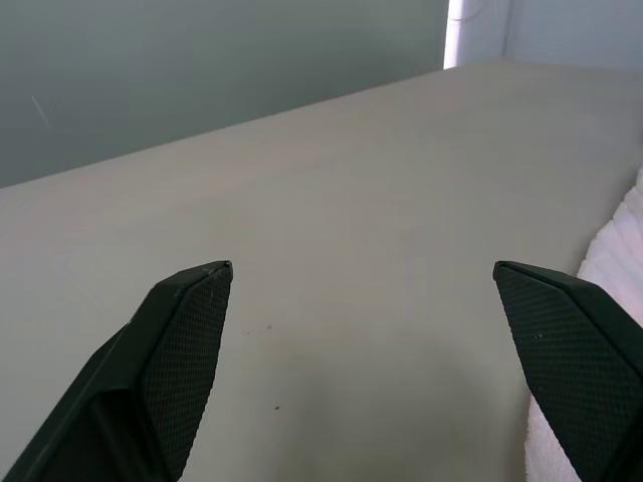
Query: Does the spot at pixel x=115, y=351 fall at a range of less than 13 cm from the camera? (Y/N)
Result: Y
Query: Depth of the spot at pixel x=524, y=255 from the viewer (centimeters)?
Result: 26.2 cm
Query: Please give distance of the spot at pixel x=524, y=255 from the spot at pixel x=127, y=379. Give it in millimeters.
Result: 263 mm
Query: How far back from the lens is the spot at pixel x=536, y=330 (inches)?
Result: 3.3 in
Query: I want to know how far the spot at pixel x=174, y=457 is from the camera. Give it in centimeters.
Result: 6.7 cm
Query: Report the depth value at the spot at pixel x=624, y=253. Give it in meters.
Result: 0.233 m
